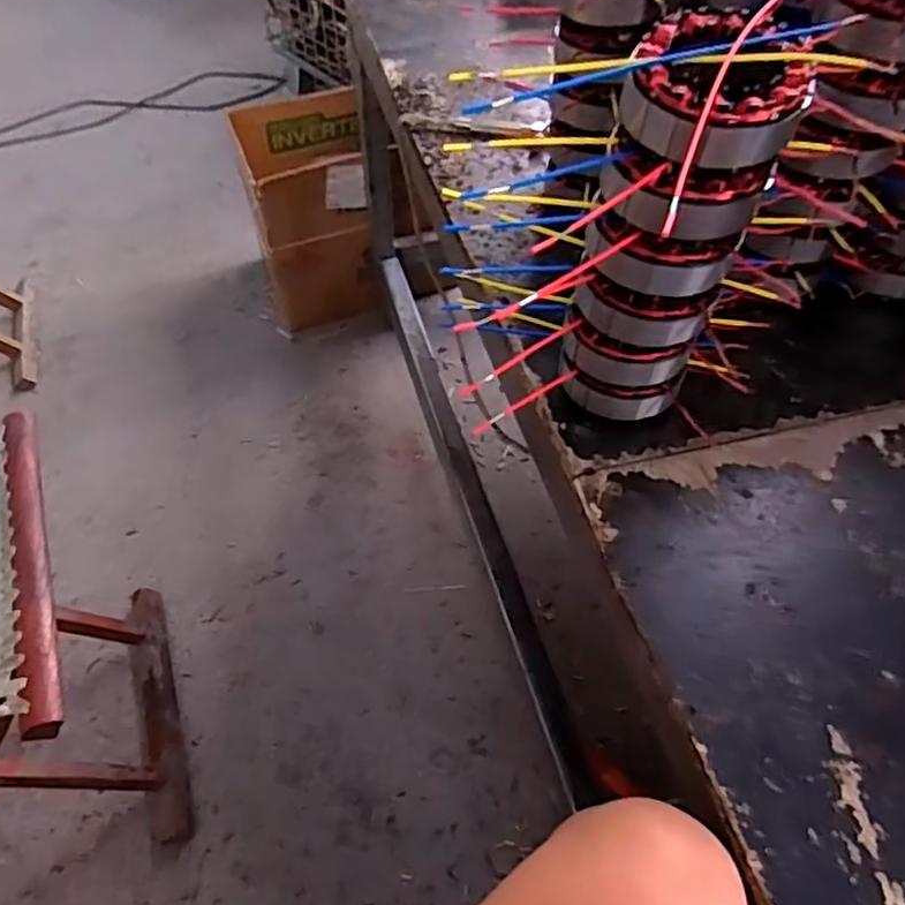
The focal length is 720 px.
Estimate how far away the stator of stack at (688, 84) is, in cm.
36.6
